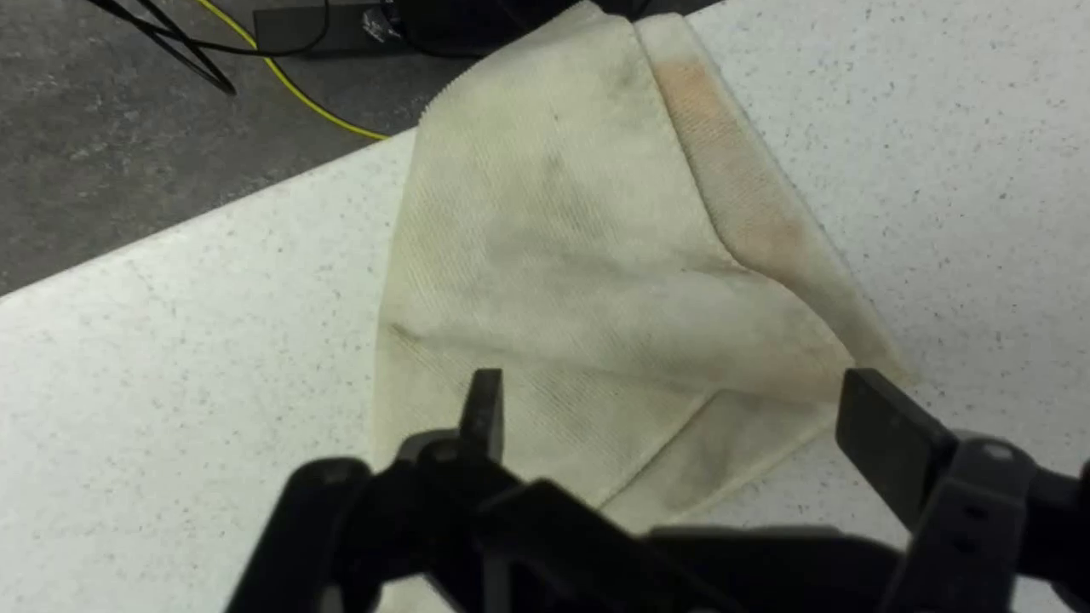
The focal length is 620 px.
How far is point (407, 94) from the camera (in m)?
1.168
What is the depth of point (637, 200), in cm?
25.5
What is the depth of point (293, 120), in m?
1.169
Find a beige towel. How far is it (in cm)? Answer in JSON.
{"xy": [618, 266], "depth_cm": 25.9}
